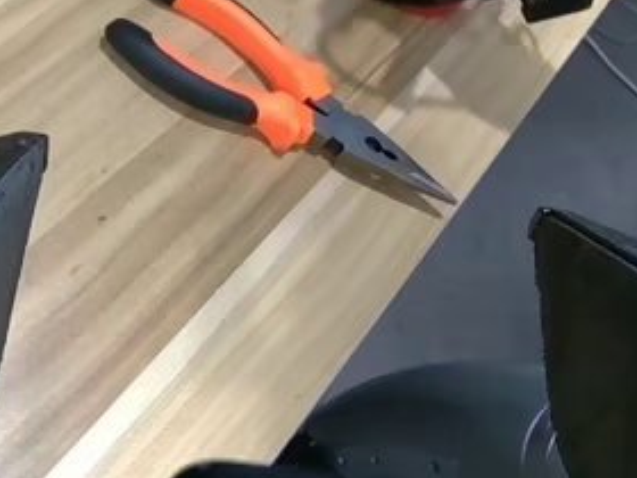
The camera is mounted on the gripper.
Input: Estimate how far from the lens the spot at pixel (x=565, y=265) is. I need it in inches.
Output: The depth is 4.6in.
Input: If you stretched a string from the spot at pixel (x=285, y=144) straight to the spot at pixel (x=497, y=340), how long would it be, in inches?
Output: They're about 32.1in apart.
Input: is the camera less than 30in away from the spot at pixel (x=321, y=12)
Yes or no?
Output: yes
Input: From where this photo was taken, how far away is the spot at pixel (x=142, y=73), in inches?
Output: Around 13.4in.
Input: I'd like to know which is nearer the camera: the spot at pixel (x=497, y=340) or the spot at pixel (x=285, y=144).
Output: The spot at pixel (x=285, y=144) is nearer the lens.
Input: Find the distance between the spot at pixel (x=303, y=333) and the camera. I need it in inches.
Output: 12.6in, roughly.
Input: Calculate the distance from the spot at pixel (x=142, y=73) to the spot at pixel (x=321, y=12). I need it in inches.
Output: Approximately 3.8in.
